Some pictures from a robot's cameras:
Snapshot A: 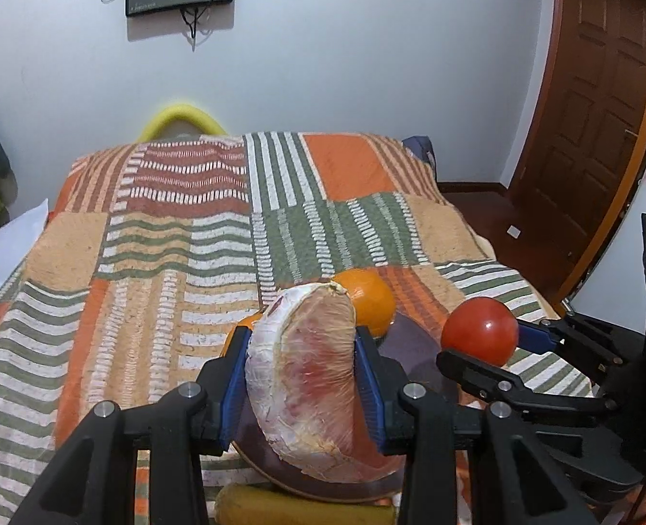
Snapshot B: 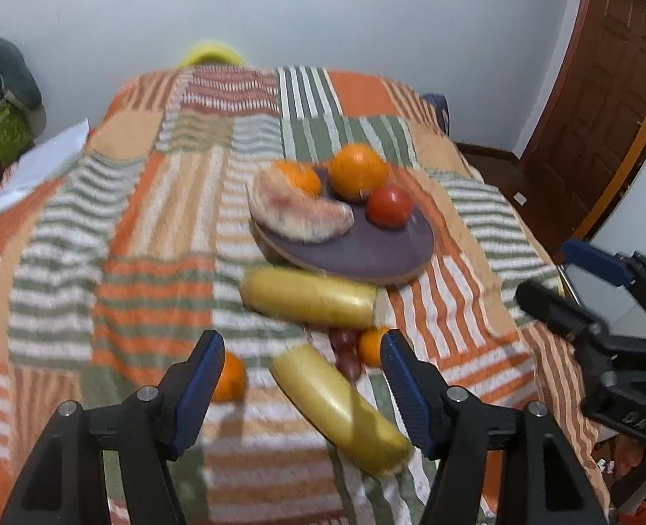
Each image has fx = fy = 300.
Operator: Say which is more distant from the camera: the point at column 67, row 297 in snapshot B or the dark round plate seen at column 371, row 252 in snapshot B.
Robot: dark round plate seen at column 371, row 252 in snapshot B
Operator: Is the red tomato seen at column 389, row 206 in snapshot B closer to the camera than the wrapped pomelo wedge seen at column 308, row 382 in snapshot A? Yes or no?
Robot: no
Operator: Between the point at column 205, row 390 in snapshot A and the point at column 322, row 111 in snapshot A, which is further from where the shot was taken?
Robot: point at column 322, row 111 in snapshot A
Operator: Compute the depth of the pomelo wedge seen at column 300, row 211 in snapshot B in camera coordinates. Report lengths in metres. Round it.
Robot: 0.26
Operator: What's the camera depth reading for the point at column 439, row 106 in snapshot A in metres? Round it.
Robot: 1.33
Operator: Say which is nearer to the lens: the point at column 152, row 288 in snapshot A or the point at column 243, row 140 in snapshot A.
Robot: point at column 152, row 288 in snapshot A
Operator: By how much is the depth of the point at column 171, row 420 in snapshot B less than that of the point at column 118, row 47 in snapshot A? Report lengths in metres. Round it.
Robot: 0.61
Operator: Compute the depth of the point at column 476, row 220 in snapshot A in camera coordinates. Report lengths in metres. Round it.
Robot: 1.59
